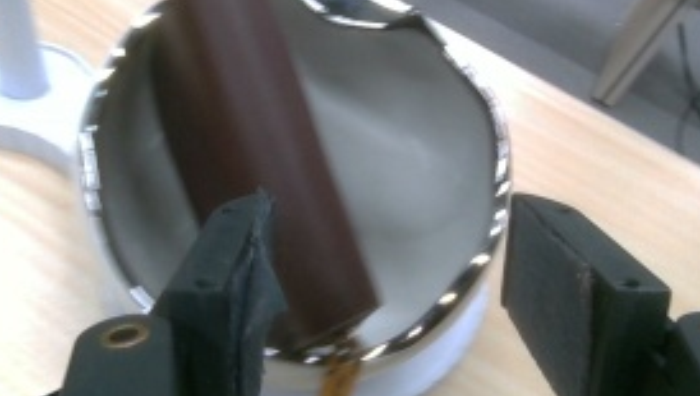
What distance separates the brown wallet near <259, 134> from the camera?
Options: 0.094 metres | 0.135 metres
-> 0.135 metres
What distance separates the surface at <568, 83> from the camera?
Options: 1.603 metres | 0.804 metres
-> 1.603 metres
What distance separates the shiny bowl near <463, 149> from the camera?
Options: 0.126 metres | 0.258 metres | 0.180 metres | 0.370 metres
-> 0.180 metres
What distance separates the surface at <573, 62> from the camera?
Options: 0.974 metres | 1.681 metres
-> 1.681 metres
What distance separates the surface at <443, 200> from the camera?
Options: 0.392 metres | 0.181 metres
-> 0.181 metres
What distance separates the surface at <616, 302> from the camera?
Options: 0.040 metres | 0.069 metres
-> 0.069 metres
